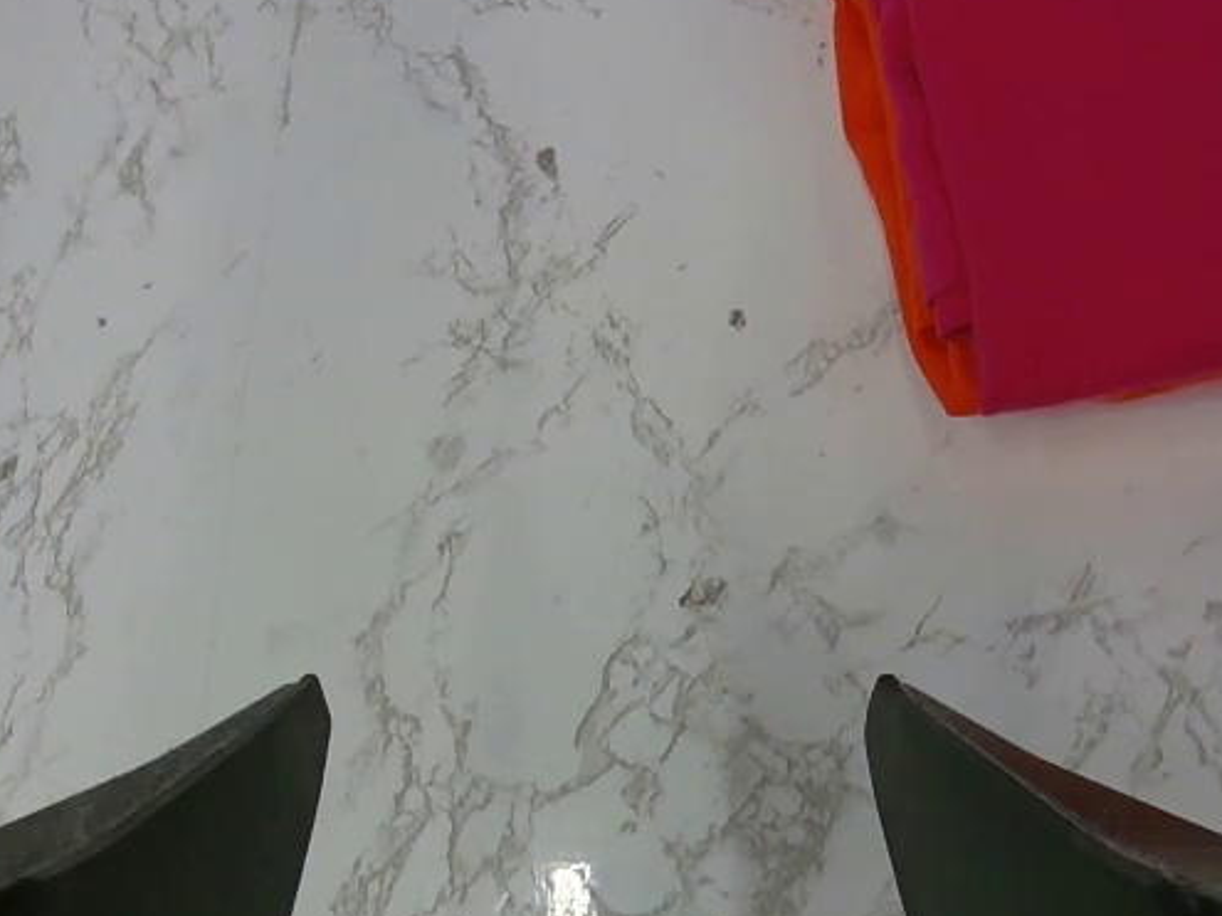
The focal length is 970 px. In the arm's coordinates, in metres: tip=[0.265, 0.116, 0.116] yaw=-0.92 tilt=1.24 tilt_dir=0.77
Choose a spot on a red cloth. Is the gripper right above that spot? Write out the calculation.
Red cloth: pixel (1149, 169)
Spot straight below the gripper: (733, 796)
Offset right in the image ≈ 0.108 m
Offset up in the image ≈ 0.122 m
Image right, in the arm's axes = (cos(yaw), sin(yaw)) = (cos(-0.92), sin(-0.92)) = (0.606, -0.796)
Image up, in the arm's axes = (-sin(yaw), cos(yaw)) = (0.796, 0.606)
Move = offset right * image right + offset up * image up = 0.108 * (0.606, -0.796) + 0.122 * (0.796, 0.606) = (0.163, -0.012) m
Target = tip + move = (0.265, 0.116) + (0.163, -0.012) = (0.428, 0.104) m
Distance to move = sqrt(0.163^2 + (-0.012)^2) = 0.163 m
Lined up (within 0.02 m)? 0.163 >= 0.02, so no
